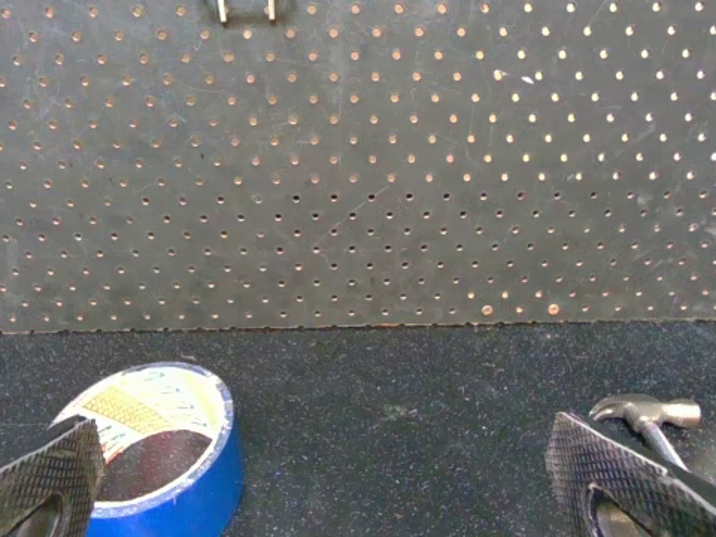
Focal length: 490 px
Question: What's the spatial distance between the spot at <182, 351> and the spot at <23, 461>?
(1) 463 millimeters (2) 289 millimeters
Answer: 2

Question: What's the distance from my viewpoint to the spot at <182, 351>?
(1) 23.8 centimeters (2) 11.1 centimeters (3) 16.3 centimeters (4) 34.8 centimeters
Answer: 4

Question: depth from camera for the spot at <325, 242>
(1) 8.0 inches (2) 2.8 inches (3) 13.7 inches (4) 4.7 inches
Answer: 3

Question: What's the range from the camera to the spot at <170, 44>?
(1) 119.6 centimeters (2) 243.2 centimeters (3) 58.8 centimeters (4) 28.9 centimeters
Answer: 4

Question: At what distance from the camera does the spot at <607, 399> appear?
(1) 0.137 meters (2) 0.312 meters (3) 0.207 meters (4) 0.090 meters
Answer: 2

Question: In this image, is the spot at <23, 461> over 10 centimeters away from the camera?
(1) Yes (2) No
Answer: 2

